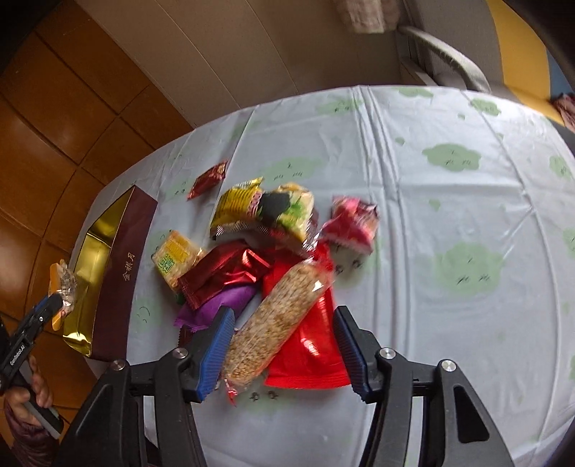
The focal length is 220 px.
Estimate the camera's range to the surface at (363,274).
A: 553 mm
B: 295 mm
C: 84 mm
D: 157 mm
D: 157 mm
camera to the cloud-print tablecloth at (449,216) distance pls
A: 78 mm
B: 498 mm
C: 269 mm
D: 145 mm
D: 145 mm
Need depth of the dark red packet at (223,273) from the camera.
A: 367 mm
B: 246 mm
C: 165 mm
C: 165 mm
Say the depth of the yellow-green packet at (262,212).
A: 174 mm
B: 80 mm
A: 174 mm
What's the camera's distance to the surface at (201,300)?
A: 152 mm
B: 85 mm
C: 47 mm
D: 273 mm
A: 152 mm
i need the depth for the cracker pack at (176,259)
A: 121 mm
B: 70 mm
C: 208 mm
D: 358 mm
C: 208 mm
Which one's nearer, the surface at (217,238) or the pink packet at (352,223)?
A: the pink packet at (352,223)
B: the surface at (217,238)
A: the pink packet at (352,223)
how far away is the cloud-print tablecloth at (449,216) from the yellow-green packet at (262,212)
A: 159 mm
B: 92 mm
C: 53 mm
A: 159 mm
